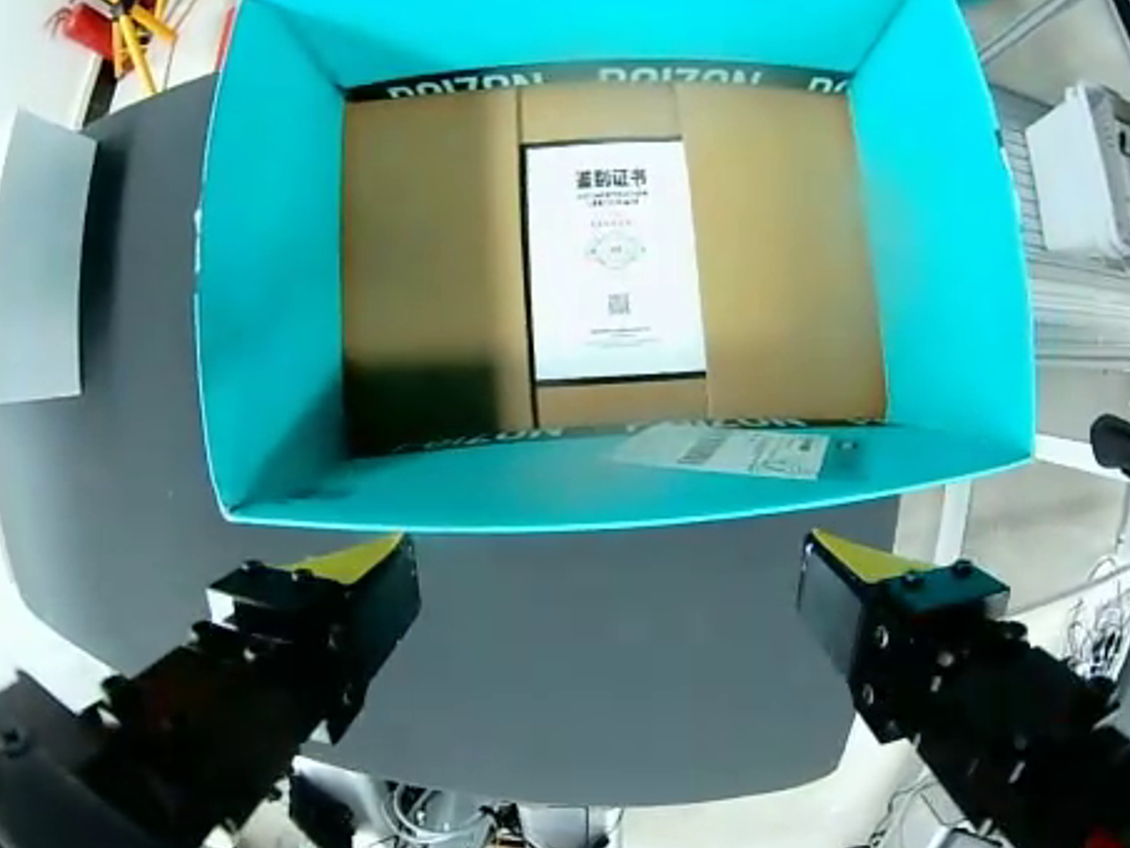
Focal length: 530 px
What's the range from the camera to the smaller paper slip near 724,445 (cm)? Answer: 27.4 cm
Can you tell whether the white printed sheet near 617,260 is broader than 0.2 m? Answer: no
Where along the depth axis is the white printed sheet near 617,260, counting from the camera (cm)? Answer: 34.8 cm
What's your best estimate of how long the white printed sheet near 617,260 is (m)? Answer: 0.167 m
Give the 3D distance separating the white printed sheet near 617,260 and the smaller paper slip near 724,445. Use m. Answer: 0.146 m
